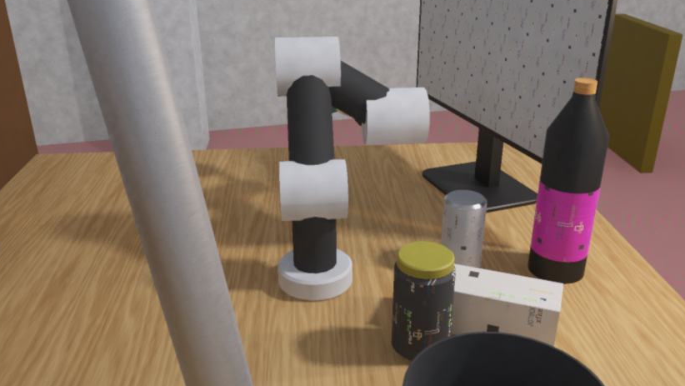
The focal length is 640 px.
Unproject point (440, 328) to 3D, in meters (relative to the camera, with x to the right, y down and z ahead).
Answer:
(0.123, 0.171, 0.804)

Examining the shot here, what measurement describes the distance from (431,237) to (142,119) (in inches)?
30.98

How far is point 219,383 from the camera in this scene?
0.48 m

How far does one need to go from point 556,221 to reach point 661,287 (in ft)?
0.67

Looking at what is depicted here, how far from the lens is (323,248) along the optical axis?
3.098 ft

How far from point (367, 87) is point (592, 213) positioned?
0.39 metres

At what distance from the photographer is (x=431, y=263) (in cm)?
77.9

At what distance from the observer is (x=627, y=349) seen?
848 mm

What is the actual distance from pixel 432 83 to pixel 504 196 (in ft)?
1.07

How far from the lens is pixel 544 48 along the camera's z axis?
3.460 feet

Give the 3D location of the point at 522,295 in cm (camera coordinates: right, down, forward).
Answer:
(23.8, 13.5, 84.0)

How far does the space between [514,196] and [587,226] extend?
1.018 feet

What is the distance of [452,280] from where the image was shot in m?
0.79

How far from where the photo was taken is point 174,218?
434 millimetres

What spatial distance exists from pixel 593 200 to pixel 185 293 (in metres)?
0.69

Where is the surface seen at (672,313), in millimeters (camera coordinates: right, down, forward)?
(478, 174, 923)

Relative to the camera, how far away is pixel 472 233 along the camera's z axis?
3.234 ft

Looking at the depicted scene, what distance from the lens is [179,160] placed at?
16.92 inches
